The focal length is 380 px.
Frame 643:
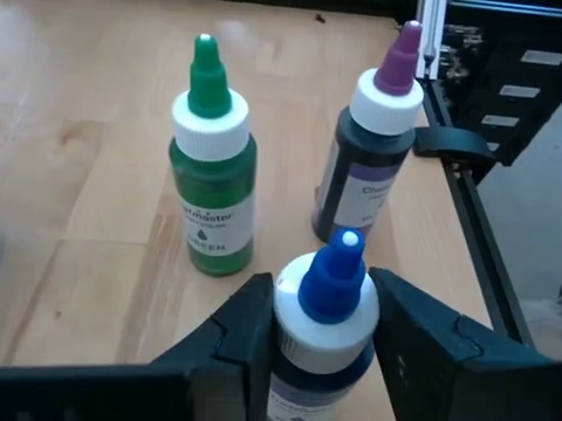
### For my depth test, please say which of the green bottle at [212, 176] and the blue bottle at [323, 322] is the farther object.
The green bottle

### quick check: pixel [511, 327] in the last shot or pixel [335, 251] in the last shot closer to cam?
Pixel [335, 251] in the last shot

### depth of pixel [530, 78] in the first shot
0.459 m

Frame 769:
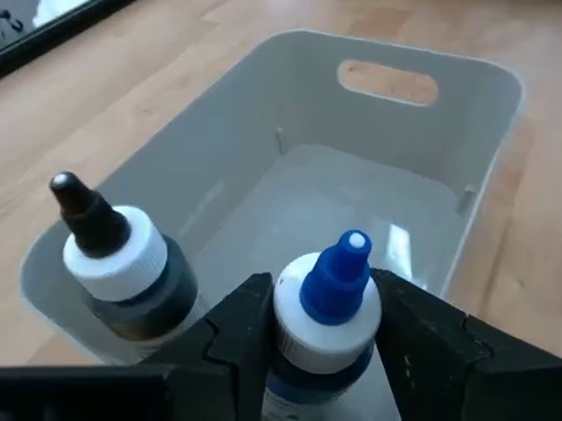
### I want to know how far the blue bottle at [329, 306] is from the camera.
0.082 m

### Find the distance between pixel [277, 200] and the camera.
0.231 m

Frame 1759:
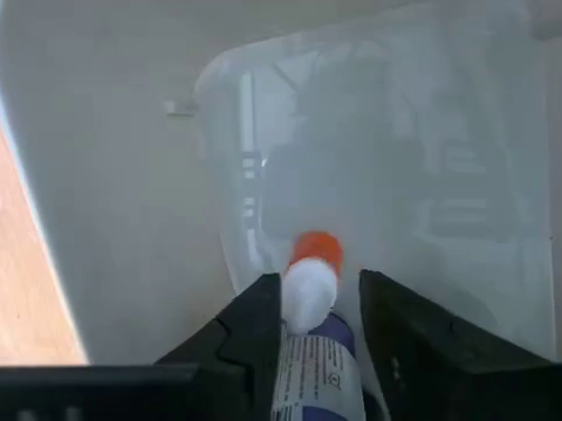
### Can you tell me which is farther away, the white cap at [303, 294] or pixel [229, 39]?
Pixel [229, 39]

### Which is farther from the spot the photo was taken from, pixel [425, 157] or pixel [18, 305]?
Pixel [18, 305]

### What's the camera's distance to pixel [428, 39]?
0.124 m

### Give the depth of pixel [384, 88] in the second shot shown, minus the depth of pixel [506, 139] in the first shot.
-0.236 m

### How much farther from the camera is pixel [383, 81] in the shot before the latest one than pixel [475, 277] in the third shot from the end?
0.070 m

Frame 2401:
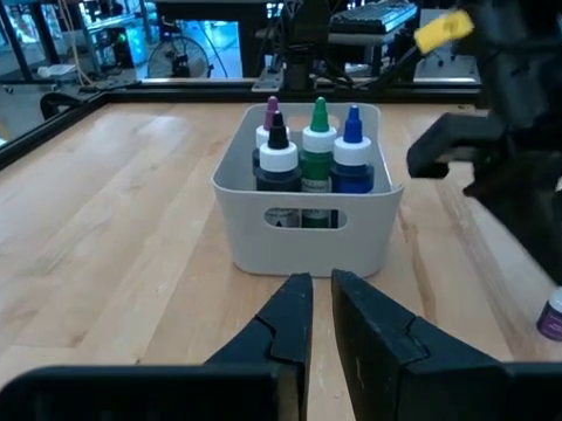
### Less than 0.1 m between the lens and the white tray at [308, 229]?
No

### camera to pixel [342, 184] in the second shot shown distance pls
0.232 m

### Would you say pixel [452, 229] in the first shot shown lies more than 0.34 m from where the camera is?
No

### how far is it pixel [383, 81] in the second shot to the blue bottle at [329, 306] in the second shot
0.249 m

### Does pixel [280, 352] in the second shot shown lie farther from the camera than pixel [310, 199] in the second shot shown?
No

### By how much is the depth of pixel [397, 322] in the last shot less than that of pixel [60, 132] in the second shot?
0.232 m

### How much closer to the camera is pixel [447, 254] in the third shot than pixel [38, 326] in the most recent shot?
0.127 m

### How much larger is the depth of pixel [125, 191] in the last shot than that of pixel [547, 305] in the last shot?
0.194 m

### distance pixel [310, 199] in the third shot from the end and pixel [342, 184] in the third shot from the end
0.022 m

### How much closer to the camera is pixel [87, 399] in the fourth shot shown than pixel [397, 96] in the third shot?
0.094 m

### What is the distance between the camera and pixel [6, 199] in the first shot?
0.227 m

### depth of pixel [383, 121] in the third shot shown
0.132 m

